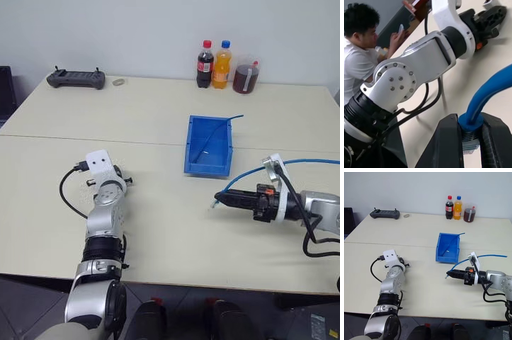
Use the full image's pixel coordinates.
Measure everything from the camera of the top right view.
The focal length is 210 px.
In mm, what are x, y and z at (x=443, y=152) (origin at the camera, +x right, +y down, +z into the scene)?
(5, 21, 65)

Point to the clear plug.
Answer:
[470,142]

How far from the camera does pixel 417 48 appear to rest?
0.945 feet

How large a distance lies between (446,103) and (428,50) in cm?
9.7

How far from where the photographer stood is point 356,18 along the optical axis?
1.09 m

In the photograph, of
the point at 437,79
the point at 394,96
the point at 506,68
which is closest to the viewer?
the point at 506,68

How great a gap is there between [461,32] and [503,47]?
68 millimetres

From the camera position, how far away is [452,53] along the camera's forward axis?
0.995ft

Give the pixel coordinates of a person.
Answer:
(356, 63)

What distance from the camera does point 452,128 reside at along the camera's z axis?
7.7 cm

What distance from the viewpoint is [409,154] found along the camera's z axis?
337mm

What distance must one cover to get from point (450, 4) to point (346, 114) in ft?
0.67

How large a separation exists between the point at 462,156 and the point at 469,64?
30.6 cm

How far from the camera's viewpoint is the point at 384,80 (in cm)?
27.0

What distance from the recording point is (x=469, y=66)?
35.5 centimetres

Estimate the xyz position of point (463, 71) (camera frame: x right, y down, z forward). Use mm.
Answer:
(60, -21, 361)

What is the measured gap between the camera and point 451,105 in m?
0.33

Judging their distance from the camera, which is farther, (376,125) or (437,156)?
(376,125)

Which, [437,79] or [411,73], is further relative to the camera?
[437,79]
